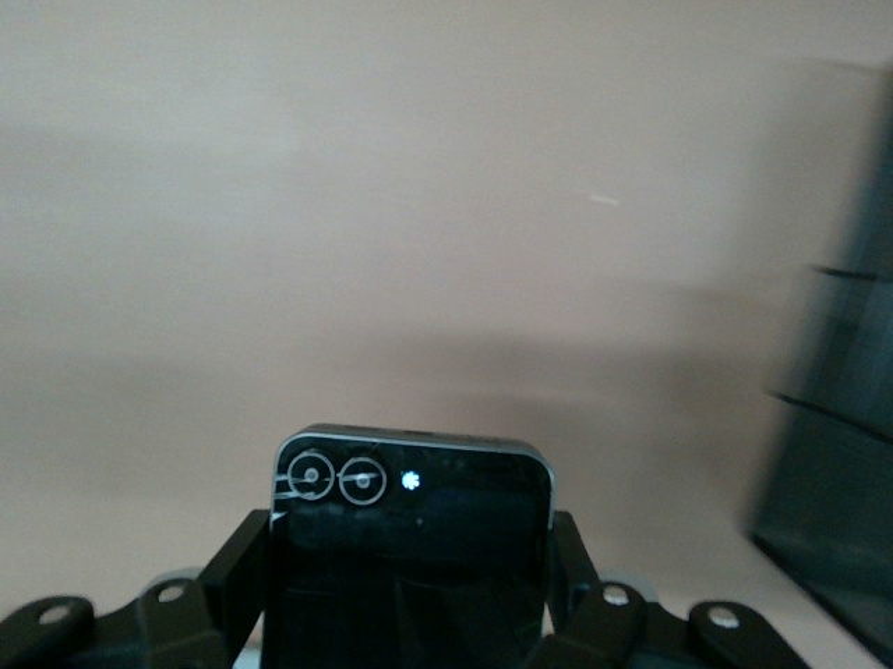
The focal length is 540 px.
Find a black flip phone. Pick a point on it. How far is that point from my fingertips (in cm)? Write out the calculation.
Where the fingertips would meet: at (414, 533), depth ≈ 16.4 cm
Black flip phone: at (410, 535), depth ≈ 13.9 cm
Forward = object depth - fingertip depth = 13.9 - 16.4 = -2.5 cm
Right of the fingertips ≈ 0.1 cm
Down from the fingertips ≈ -0.8 cm
Straight-line distance = sqrt(forward^2 + right^2 + down^2) = sqrt((-2.5)^2 + 0.1^2 + (-0.8)^2) = 2.6 cm
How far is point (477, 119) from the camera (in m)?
0.325
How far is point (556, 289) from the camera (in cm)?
34.4
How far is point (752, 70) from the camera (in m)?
0.327
